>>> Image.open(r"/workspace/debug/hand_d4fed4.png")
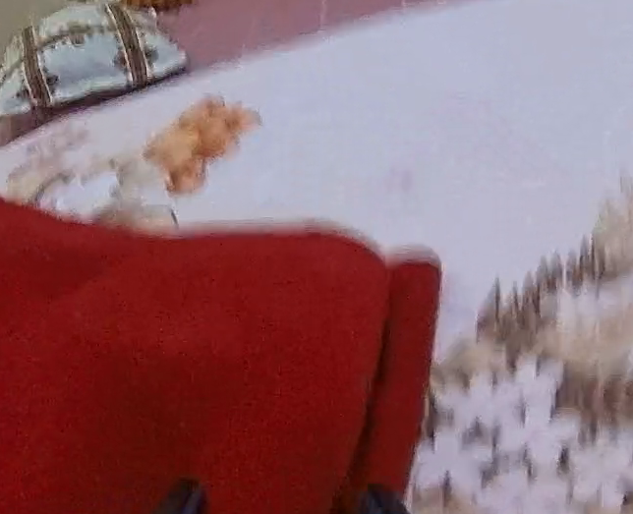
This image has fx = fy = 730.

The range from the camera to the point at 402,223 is 29.7 cm.
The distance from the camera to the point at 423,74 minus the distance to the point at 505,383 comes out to 15.1 cm.
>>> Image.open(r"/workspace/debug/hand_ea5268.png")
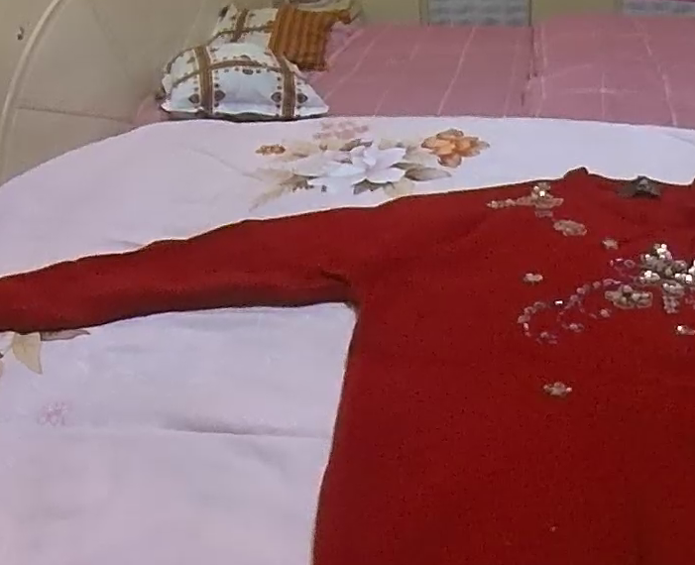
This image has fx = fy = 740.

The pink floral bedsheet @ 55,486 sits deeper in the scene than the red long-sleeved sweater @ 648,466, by 6.9 cm.
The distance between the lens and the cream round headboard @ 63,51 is 153.3 cm.
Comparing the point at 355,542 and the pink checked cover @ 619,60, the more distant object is the pink checked cover @ 619,60.
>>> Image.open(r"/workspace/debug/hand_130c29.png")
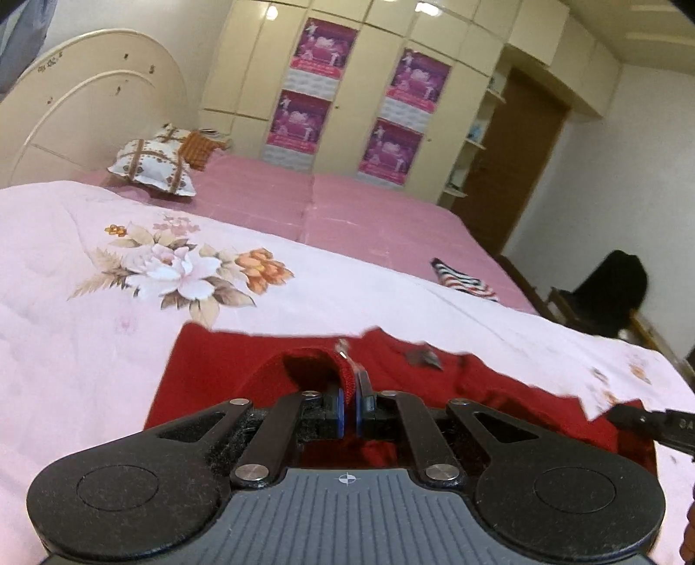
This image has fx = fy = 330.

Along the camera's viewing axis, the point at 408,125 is 221.3 cm out.
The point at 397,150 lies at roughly 233.0 cm from the camera.
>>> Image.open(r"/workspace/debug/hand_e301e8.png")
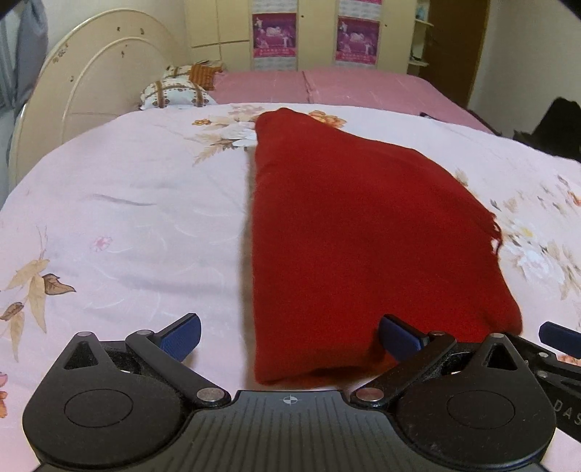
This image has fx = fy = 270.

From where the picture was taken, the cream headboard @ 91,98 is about 79.9 cm away.
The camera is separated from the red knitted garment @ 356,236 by 18.9 cm.
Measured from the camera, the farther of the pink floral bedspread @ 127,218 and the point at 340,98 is the point at 340,98.
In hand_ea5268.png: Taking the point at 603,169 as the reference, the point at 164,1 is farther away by 122.2 cm.
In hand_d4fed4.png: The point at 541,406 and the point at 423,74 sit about 21.5 cm from each other.
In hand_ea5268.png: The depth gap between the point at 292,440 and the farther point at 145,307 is 14.9 cm.
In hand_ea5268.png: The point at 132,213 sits 76.1 cm from the camera.
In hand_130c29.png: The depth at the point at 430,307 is 44.2 cm.
